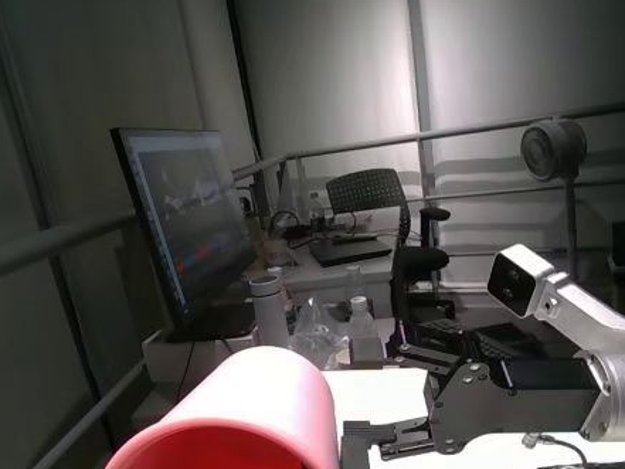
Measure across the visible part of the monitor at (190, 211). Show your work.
Real size ≈ 36.3 cm
Endpoints: (164, 130), (217, 295)
Apparent size = √((217 − 164)² + (295 − 130)²) = 173 px
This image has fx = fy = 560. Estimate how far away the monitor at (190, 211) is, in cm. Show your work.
Distance = focal length × real size ÷ apparent size = 560 × 36.3 ÷ 173 = 117.5 cm
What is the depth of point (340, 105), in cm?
344.0
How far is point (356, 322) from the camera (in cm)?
120.5
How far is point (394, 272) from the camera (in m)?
1.74
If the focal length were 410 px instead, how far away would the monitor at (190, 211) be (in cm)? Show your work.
Distance = focal length × real size ÷ apparent size = 410 × 36.3 ÷ 173 = 86.0 cm
